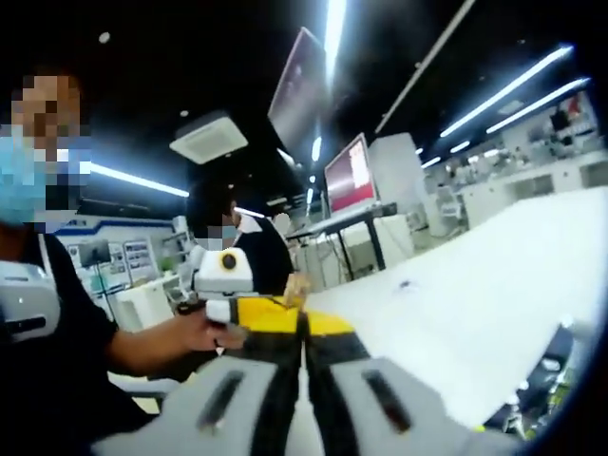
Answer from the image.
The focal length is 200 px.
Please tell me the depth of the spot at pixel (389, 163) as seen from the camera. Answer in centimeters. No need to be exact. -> Around 441 cm.
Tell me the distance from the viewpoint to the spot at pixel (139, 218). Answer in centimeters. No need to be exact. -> Around 419 cm.
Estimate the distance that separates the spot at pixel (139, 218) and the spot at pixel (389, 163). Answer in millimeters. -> Around 6823 mm.
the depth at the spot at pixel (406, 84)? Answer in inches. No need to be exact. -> Around 94 in.
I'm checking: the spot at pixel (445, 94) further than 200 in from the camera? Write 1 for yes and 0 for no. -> 0
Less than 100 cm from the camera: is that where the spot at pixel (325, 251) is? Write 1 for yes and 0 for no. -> 0
